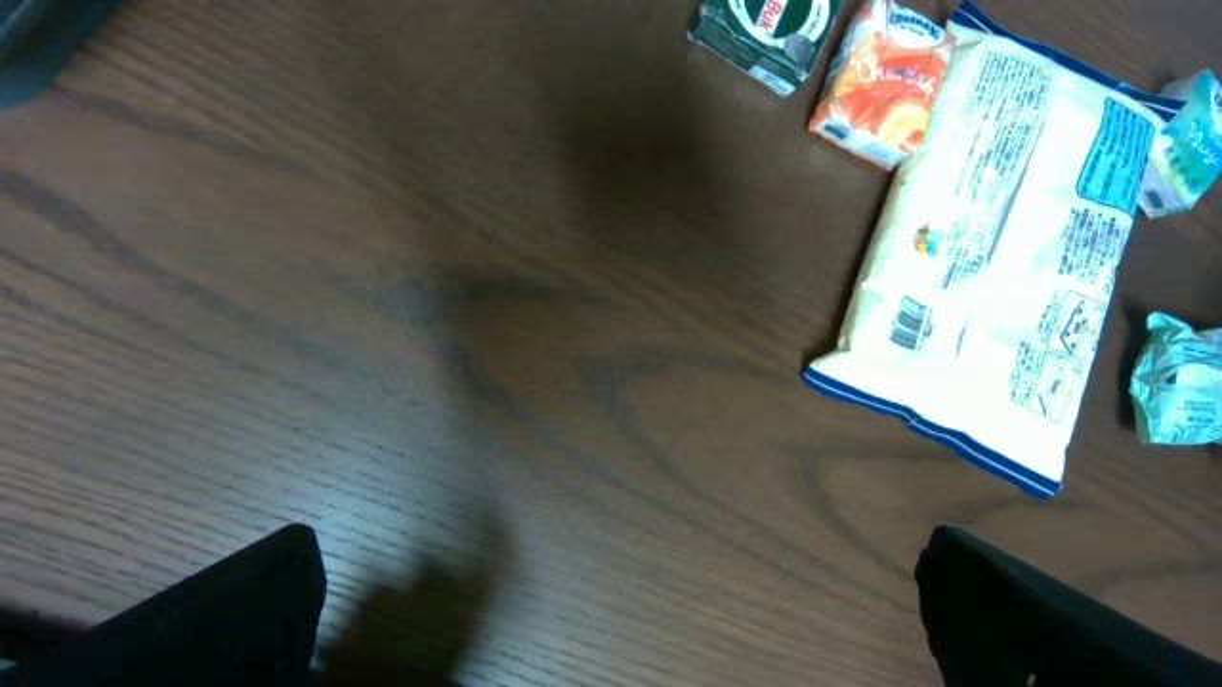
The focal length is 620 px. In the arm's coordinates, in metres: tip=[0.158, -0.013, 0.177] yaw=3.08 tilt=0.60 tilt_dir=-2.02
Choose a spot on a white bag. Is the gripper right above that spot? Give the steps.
White bag: pixel (961, 355)
Spot straight below the gripper: (507, 458)
Error right in the picture: about 0.209 m
Error up in the picture: about 0.048 m
Picture right, in the arm's axes = (cos(yaw), sin(yaw)) = (cos(3.08), sin(3.08)) = (-0.998, 0.062)
Picture up, in the arm's axes = (-sin(yaw), cos(yaw)) = (-0.062, -0.998)
Move = error right * picture right + error up * picture up = 0.209 * (-0.998, 0.062) + 0.048 * (-0.062, -0.998) = (-0.212, -0.035) m
New position = tip + move = (0.158, -0.013) + (-0.212, -0.035) = (-0.054, -0.048) m
Length of the move = sqrt((-0.212)^2 + (-0.035)^2) = 0.215 m
Lined up (within 0.02 m)? 0.215 >= 0.02, so no
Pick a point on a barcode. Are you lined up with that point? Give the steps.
Barcode: pixel (913, 313)
Spot straight below the gripper: (507, 458)
Error right in the picture: about 0.188 m
Error up in the picture: about 0.068 m
Picture right, in the arm's axes = (cos(yaw), sin(yaw)) = (cos(3.08), sin(3.08)) = (-0.998, 0.062)
Picture up, in the arm's axes = (-sin(yaw), cos(yaw)) = (-0.062, -0.998)
Move = error right * picture right + error up * picture up = 0.188 * (-0.998, 0.062) + 0.068 * (-0.062, -0.998) = (-0.192, -0.056) m
New position = tip + move = (0.158, -0.013) + (-0.192, -0.056) = (-0.034, -0.069) m
Length of the move = sqrt((-0.192)^2 + (-0.056)^2) = 0.200 m
Lined up (within 0.02 m)? 0.200 >= 0.02, so no
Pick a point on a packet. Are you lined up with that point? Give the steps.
Packet: pixel (888, 65)
Spot straight below the gripper: (507, 458)
Error right in the picture: about 0.177 m
Error up in the picture: about 0.189 m
Picture right, in the arm's axes = (cos(yaw), sin(yaw)) = (cos(3.08), sin(3.08)) = (-0.998, 0.062)
Picture up, in the arm's axes = (-sin(yaw), cos(yaw)) = (-0.062, -0.998)
Move = error right * picture right + error up * picture up = 0.177 * (-0.998, 0.062) + 0.189 * (-0.062, -0.998) = (-0.188, -0.178) m
New position = tip + move = (0.158, -0.013) + (-0.188, -0.178) = (-0.030, -0.191) m
Length of the move = sqrt((-0.188)^2 + (-0.178)^2) = 0.259 m
Lined up (within 0.02 m)? 0.259 >= 0.02, so no
